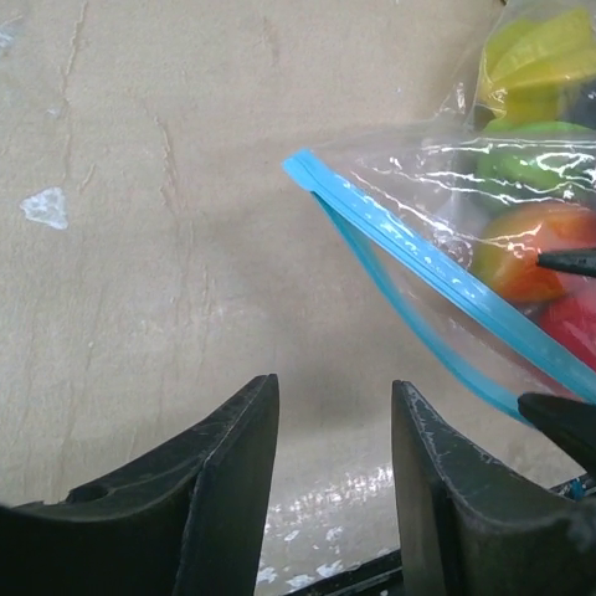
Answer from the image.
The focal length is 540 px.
Would 'it's to the left of the teal zip strip near (352, 207)' be a correct hint for locating the orange-green fruit near (549, 224) in this photo?
No
Suppose the image is cut in two down the middle and only the left piece is saved. Is the orange-green fruit near (549, 224) in the saved piece?
No
